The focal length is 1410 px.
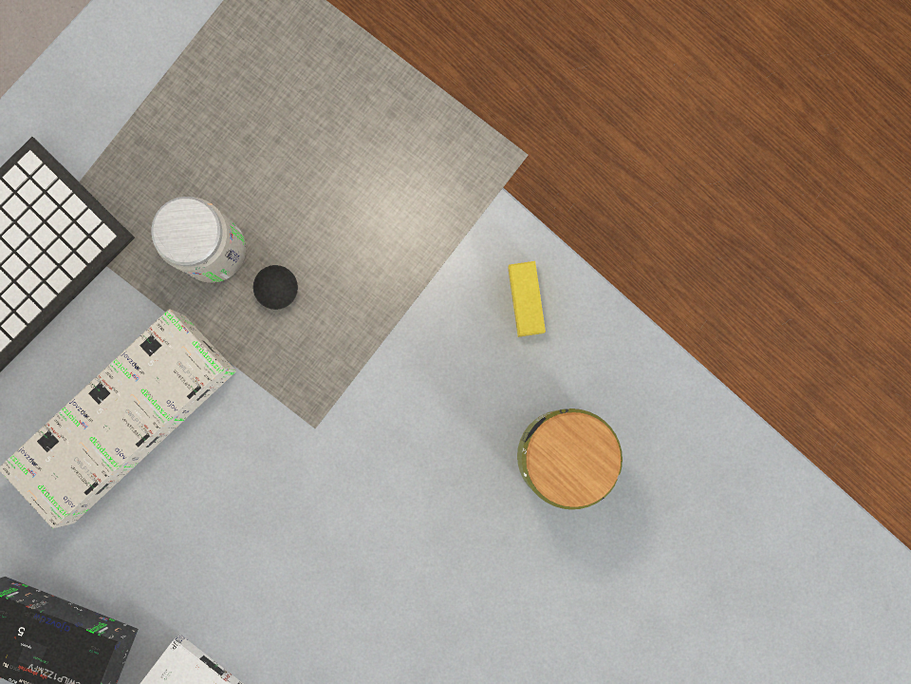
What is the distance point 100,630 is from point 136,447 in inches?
6.26

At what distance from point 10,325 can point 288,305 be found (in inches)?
9.83

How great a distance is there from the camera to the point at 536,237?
1.28 m

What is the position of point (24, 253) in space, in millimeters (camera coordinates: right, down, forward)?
(-388, -80, 1265)

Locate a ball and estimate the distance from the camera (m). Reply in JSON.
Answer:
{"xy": [275, 287], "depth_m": 1.239}

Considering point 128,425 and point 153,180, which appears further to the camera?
point 153,180

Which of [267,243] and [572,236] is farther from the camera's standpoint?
[572,236]

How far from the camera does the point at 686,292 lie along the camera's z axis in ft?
6.87

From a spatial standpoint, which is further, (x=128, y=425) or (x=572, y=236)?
(x=572, y=236)

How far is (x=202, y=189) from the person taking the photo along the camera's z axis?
1.28 m

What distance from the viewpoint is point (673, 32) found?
211.7 cm

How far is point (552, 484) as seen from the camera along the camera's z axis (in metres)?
1.14

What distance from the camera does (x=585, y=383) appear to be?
50.15 inches

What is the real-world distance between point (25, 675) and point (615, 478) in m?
0.52

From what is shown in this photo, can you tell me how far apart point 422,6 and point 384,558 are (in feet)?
3.63

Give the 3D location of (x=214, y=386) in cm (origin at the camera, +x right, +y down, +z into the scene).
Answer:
(-21.3, 3.9, 124.8)

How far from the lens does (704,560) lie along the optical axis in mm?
1264

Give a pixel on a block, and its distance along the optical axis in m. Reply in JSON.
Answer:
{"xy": [526, 298], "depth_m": 1.251}

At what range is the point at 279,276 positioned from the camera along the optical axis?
4.075 feet
